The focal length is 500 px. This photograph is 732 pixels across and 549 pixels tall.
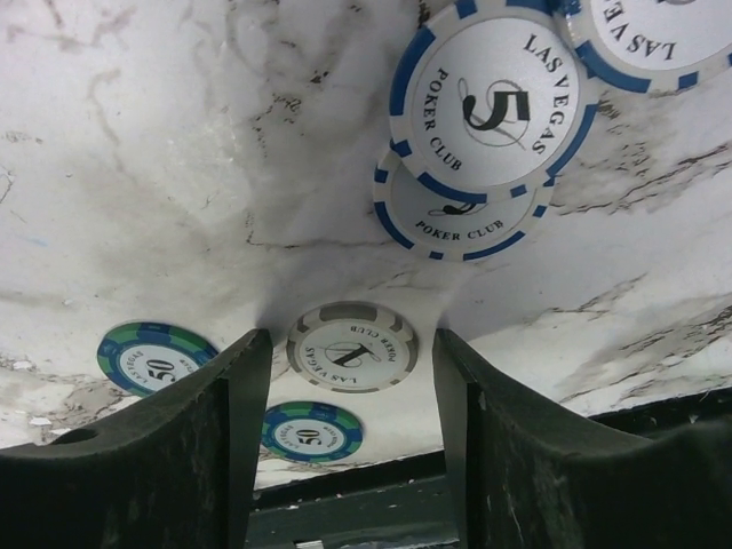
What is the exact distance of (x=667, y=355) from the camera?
0.498ft

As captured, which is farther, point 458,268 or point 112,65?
point 458,268

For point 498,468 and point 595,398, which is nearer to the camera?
point 498,468

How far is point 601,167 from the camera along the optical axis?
10.8 centimetres

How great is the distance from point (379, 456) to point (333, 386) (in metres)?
0.054

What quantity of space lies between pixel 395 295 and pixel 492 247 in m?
0.031

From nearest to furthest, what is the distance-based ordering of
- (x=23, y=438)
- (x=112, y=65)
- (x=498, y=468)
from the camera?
(x=498, y=468) → (x=112, y=65) → (x=23, y=438)

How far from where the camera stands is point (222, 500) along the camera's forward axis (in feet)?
0.316

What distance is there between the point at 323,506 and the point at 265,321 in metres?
0.135

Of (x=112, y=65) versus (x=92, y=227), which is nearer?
(x=112, y=65)

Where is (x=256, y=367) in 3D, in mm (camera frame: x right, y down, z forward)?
(-28, 24, 128)

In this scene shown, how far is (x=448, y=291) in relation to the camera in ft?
0.444

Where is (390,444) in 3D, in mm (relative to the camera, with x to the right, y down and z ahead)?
(10, 66, 193)

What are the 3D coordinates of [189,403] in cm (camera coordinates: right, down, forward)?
(-3.2, 2.3, 8.9)

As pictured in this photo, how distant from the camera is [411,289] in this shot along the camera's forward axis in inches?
5.35

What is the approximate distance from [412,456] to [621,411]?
0.083 m

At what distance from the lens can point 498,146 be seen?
99 mm

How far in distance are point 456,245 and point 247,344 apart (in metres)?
0.058

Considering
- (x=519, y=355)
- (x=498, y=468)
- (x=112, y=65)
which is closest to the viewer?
(x=498, y=468)

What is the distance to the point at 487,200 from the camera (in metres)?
0.105

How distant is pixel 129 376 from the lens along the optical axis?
164 mm

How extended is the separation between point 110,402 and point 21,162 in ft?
0.327

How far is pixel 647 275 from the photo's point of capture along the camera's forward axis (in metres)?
0.129

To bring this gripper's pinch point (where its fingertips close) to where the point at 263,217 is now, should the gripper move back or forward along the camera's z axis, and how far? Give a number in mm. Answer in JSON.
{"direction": "back", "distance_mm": 29}

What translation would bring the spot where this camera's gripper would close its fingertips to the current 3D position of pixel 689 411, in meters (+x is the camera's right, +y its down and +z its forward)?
(0.124, 0.031, 0.033)

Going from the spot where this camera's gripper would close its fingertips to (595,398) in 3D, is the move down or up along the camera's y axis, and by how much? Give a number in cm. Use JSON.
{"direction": "down", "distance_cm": 2.3}

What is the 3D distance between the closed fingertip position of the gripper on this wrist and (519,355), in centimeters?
5.2
